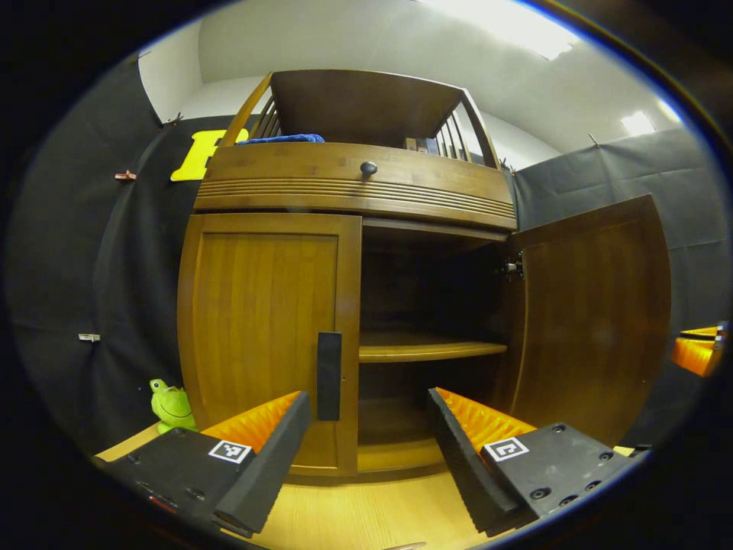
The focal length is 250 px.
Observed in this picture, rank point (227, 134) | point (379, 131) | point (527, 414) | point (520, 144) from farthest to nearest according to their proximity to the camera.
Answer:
point (520, 144)
point (379, 131)
point (227, 134)
point (527, 414)

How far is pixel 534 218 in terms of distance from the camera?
104.3 centimetres

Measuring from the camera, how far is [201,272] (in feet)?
1.004

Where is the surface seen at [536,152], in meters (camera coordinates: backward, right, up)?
(-1.576, 1.565, 1.289)

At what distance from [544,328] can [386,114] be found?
825 mm

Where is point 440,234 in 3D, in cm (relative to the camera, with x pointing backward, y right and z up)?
(-38.8, 12.4, 7.7)

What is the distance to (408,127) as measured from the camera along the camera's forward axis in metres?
0.726

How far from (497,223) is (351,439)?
1.551ft

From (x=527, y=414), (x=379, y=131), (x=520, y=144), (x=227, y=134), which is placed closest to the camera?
(x=527, y=414)

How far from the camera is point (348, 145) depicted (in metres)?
0.364

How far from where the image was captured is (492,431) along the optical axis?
0.080 m

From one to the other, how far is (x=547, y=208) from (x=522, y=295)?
1.012m

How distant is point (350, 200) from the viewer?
1.142ft

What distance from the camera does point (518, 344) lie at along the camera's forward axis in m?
0.339

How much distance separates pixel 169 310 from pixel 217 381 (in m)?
0.573

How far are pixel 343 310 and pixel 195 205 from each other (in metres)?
0.309

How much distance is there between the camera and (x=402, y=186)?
36.3 centimetres

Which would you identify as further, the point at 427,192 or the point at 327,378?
the point at 427,192

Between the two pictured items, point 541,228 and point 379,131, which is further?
point 379,131

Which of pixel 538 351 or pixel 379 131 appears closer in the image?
pixel 538 351

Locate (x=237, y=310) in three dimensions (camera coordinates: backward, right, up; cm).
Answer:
(-30.9, -18.3, -5.7)

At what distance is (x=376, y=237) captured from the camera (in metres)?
0.431

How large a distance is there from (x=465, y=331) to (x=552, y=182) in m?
1.125
